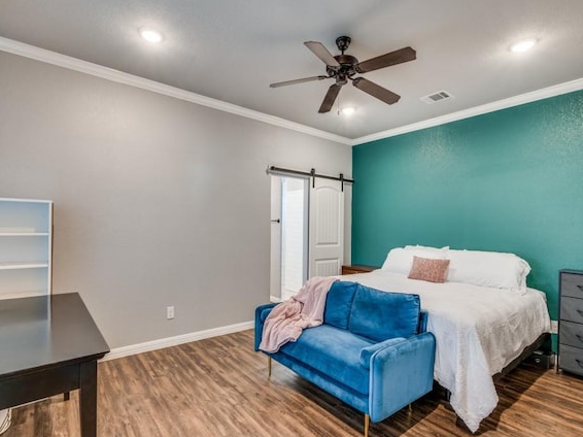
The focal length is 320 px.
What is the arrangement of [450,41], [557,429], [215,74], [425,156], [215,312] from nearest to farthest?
[557,429], [450,41], [215,74], [215,312], [425,156]

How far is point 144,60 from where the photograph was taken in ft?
9.18

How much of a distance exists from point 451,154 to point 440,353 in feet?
9.21

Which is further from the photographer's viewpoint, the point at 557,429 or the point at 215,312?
the point at 215,312

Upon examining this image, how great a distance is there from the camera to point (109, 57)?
108 inches

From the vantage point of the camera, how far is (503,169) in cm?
375

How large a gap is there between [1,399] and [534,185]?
4478 mm

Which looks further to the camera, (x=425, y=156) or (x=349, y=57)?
(x=425, y=156)

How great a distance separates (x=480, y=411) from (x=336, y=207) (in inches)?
132

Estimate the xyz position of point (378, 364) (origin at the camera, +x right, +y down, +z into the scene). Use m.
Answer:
(0.50, 0.84, 1.85)

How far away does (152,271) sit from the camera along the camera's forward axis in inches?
127

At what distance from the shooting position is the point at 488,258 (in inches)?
134

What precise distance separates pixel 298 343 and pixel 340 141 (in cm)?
357

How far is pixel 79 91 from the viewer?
284cm

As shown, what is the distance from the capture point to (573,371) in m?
2.93

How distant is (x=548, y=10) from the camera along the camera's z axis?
2.23 meters

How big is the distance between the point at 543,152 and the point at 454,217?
1.11 metres

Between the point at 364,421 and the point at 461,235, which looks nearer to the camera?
the point at 364,421

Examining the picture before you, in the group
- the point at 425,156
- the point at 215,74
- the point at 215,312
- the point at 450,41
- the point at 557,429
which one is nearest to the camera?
the point at 557,429

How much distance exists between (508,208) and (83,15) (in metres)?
4.34

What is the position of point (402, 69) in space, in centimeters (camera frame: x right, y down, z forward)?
(100, -135, 300)

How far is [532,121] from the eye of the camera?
11.7 ft

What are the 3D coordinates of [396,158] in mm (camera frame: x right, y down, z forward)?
(1512, -873, 4772)
